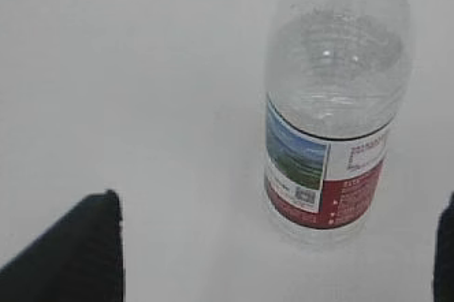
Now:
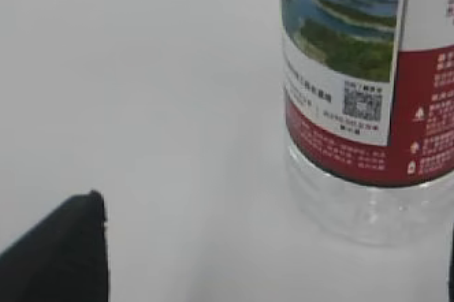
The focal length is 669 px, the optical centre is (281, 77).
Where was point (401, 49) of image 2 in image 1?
[325, 180]
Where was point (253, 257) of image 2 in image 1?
[241, 254]
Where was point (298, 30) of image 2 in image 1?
[274, 158]
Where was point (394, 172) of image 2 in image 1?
[321, 223]
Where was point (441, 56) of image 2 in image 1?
[345, 182]
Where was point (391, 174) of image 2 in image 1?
[320, 224]
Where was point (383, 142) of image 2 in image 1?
[315, 211]
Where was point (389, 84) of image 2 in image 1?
[318, 190]
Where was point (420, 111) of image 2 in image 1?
[335, 201]
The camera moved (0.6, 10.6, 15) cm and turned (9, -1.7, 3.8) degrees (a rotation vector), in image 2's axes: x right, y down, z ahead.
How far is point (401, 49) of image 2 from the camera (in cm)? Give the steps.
Same point in image 1: (325, 180)
Lens distortion: small
Without the rotation = (325, 180) rotated by (-9, 1.7, -3.8) degrees = (358, 288)
Disparity in y = 288 − 49 = 239 px
Pixels from centre = 288 − 77 = 211 px
Depth = (focal length × move down − pixels from centre × move ahead) ÷ disparity = (669 × 10.6 − 211 × 15) ÷ 239 = (7091.4 − 3165) ÷ 239 = 3926.4 ÷ 239 = 16.4 cm
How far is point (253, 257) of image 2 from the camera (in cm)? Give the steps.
Same point in image 1: (241, 254)
Lens distortion: small
Without the rotation = (241, 254) rotated by (-9, 1.7, -3.8) degrees = (275, 374)
Disparity in y = 374 − 257 = 117 px
Pixels from centre = 374 − 77 = 297 px
Depth = (focal length × move down − pixels from centre × move ahead) ÷ disparity = (669 × 10.6 − 297 × 15) ÷ 117 = (7091.4 − 4455) ÷ 117 = 2636.4 ÷ 117 = 22.5 cm
